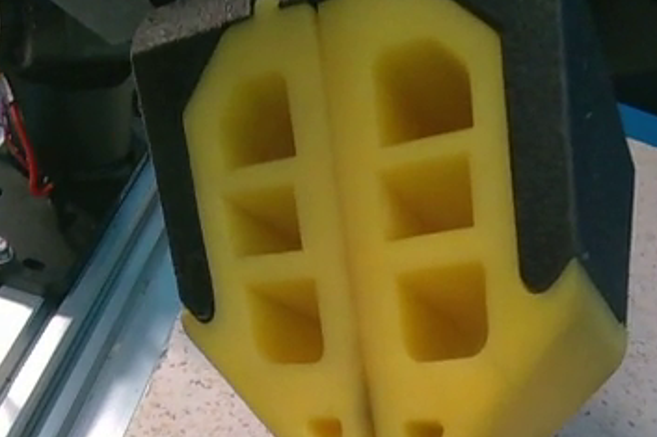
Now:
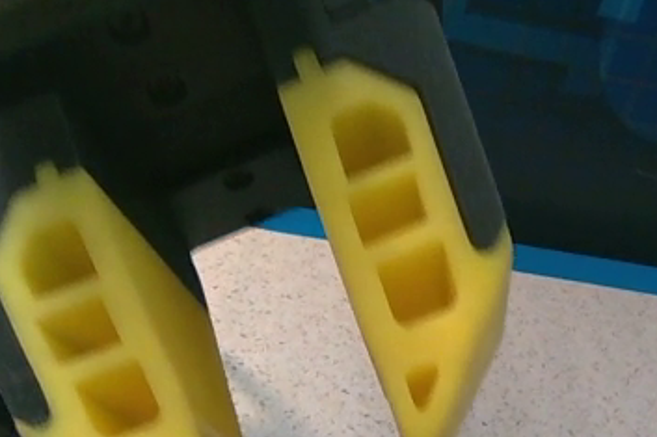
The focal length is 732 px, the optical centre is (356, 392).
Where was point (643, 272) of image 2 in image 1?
out of view
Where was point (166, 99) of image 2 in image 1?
out of view
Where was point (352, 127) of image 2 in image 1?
moved
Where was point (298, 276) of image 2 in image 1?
hidden
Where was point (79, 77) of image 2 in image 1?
out of view
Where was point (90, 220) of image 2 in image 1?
moved
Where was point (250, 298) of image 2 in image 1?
hidden
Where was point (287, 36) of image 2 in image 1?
moved
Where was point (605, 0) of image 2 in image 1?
out of view
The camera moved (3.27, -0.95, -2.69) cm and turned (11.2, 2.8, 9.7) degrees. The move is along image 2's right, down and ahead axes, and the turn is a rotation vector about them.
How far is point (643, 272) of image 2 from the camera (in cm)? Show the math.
Same point in image 1: out of view, so can't triangulate
Depth ≈ 74.3 cm
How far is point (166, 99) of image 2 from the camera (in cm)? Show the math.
Same point in image 1: out of view, so can't triangulate
Depth ≈ 12.9 cm
